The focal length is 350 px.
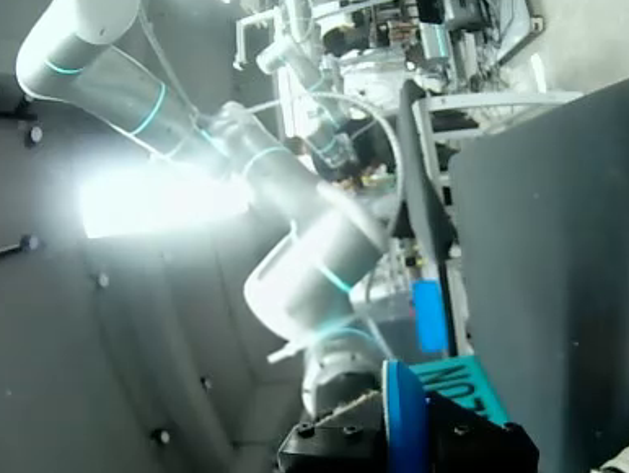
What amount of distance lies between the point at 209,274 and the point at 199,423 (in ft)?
6.326

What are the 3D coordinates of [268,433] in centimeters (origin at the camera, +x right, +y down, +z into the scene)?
(-75.3, 252.4, 402.3)

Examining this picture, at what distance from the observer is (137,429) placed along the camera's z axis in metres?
2.500

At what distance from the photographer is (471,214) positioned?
479mm

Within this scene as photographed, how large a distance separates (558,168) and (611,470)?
0.636ft

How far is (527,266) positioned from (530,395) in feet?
0.499

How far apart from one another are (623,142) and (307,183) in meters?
0.344

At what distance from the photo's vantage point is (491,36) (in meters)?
1.650

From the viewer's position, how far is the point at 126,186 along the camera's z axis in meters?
2.046

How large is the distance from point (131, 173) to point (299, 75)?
7.656 feet

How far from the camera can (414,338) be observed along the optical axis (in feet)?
5.914

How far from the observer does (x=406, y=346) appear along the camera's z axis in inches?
72.25

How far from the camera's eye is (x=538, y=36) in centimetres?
124.2

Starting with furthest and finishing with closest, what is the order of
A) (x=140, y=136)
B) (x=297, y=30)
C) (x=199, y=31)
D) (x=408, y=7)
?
(x=199, y=31) > (x=408, y=7) > (x=297, y=30) > (x=140, y=136)

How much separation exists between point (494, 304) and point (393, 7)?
13.338 ft

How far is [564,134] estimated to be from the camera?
17.2cm

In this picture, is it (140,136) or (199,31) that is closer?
(140,136)

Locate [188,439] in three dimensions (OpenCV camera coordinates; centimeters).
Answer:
(-150.0, 204.8, 306.8)

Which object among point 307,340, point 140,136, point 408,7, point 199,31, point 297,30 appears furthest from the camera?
point 199,31

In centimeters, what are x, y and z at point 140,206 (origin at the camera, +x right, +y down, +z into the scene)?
(-122.9, -23.3, 218.8)

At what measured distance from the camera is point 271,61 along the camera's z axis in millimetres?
1246

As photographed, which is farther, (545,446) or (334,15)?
(334,15)

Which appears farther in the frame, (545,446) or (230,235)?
(230,235)
